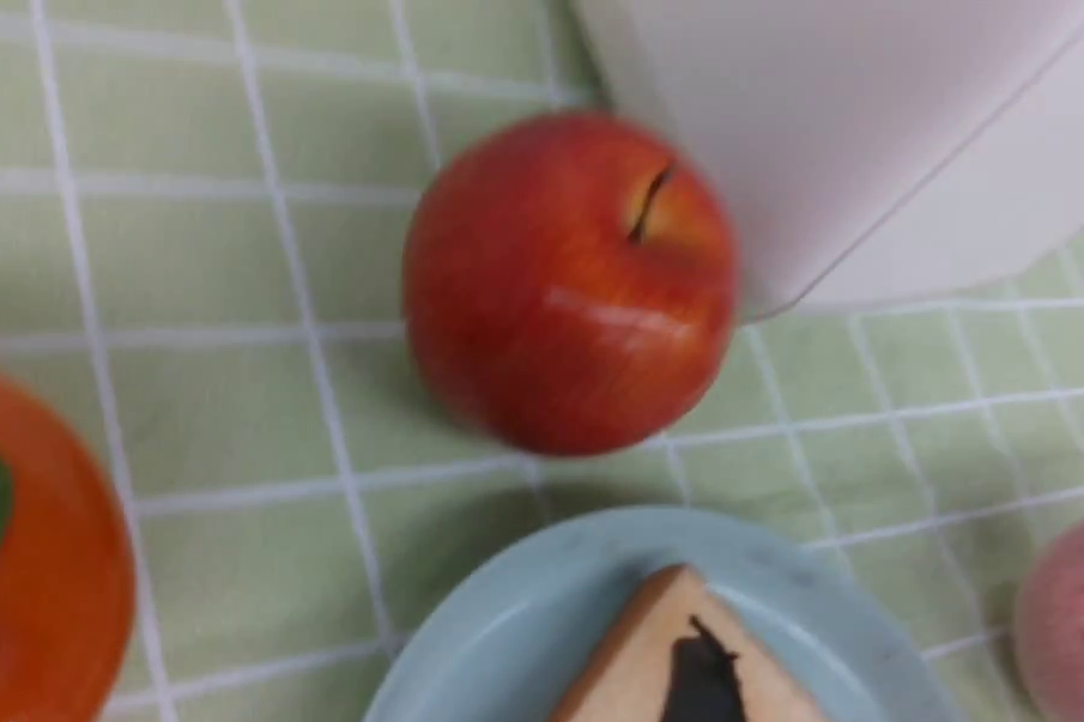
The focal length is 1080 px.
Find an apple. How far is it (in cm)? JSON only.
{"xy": [569, 281], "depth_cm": 22.4}
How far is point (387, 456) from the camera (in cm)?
27.9
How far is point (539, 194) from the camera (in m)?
0.229
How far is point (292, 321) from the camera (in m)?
0.279
